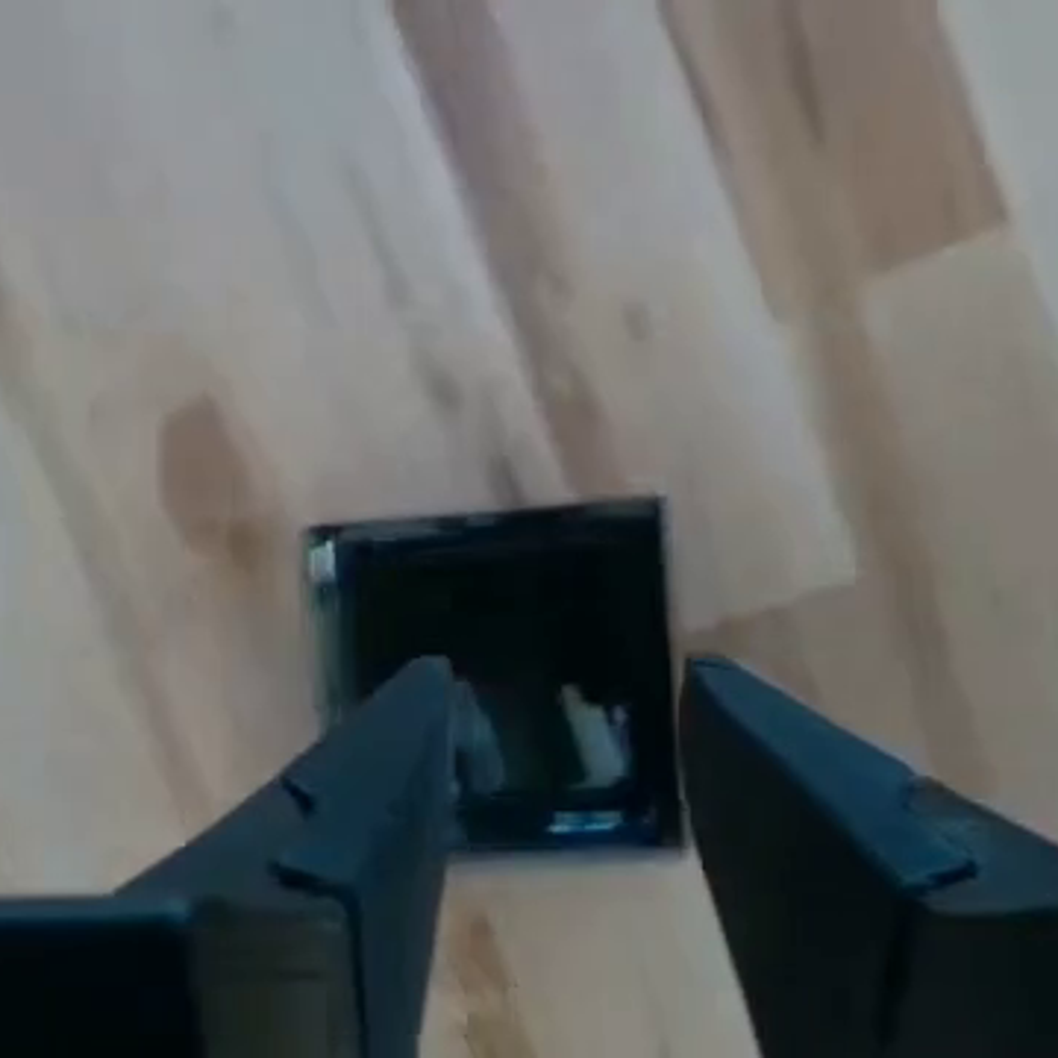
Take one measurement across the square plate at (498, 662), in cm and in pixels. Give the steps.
True size ≈ 6.0 cm
Edges: (482, 513), (510, 852)
Size in the image = √((510 − 482)² + (852 − 513)²) = 340 px
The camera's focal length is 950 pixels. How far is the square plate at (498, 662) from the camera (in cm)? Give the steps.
Distance from the camera = focal length × true size / size in the image = 950 × 6.0 / 340 = 16.8 cm
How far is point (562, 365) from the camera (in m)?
0.176
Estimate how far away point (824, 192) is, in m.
0.169
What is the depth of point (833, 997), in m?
0.068
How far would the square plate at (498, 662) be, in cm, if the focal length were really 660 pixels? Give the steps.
Distance from the camera = focal length × true size / size in the image = 660 × 6.0 / 340 = 11.6 cm
